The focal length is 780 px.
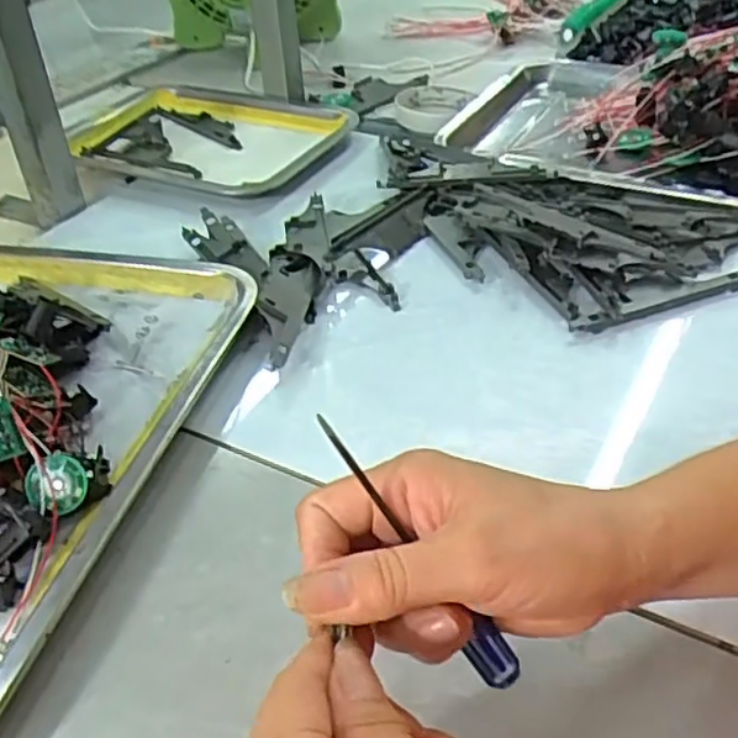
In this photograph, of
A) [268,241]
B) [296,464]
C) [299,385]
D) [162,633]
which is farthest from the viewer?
[268,241]

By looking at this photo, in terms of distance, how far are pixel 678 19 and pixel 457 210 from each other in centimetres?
49.0

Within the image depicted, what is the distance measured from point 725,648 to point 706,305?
24.3 cm

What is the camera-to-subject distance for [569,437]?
41.4cm

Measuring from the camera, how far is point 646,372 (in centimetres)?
45.1

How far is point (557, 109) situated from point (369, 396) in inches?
17.78

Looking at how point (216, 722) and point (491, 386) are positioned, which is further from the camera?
point (491, 386)

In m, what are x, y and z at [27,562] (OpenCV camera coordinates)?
(-0.159, 0.090, 0.365)

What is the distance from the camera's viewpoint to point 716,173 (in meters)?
0.62

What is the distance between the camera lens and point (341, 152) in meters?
0.72

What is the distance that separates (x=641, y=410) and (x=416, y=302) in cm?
16.4

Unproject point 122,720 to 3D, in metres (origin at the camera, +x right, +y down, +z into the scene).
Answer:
(-0.098, 0.140, 0.311)

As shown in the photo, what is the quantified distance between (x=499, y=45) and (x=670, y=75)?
13.91 inches

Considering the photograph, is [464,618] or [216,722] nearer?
[464,618]

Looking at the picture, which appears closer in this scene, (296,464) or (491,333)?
(296,464)

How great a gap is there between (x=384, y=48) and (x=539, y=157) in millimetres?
400

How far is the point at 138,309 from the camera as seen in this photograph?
511 millimetres

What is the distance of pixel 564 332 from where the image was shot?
0.48 metres

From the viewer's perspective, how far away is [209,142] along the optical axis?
2.390 ft

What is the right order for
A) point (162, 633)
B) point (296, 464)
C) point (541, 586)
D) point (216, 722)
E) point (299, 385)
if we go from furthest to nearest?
point (299, 385) → point (296, 464) → point (162, 633) → point (216, 722) → point (541, 586)

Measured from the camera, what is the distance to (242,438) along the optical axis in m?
0.43

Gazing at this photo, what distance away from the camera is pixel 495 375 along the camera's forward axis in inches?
17.93

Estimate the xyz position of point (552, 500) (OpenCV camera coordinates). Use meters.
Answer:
(0.061, 0.044, 0.260)
